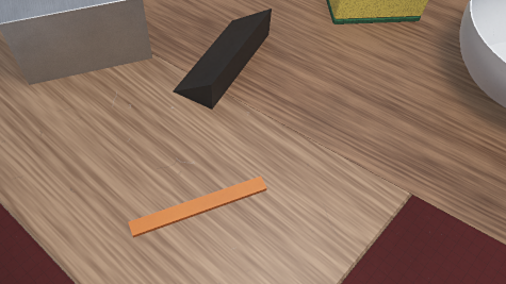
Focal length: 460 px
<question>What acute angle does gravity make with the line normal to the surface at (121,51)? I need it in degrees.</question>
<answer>90 degrees</answer>
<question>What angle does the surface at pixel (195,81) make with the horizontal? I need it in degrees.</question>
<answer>37 degrees</answer>
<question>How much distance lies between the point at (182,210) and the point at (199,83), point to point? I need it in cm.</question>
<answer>11.3 centimeters</answer>
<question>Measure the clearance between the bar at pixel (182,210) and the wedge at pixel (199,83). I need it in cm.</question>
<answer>7.9 centimeters</answer>
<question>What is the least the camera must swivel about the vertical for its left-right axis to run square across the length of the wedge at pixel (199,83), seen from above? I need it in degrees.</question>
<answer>23 degrees</answer>
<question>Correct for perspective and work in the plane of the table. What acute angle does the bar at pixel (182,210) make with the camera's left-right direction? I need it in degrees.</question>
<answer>24 degrees</answer>
